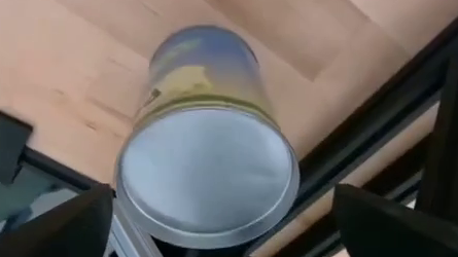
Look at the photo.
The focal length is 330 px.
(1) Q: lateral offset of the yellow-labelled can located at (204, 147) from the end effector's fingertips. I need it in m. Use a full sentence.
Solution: The left-right offset of the yellow-labelled can located at (204, 147) with respect to the end effector is 0.008 m to the left.
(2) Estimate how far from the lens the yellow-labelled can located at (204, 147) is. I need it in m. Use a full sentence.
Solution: The camera sees the yellow-labelled can located at (204, 147) at a depth of 0.106 m.
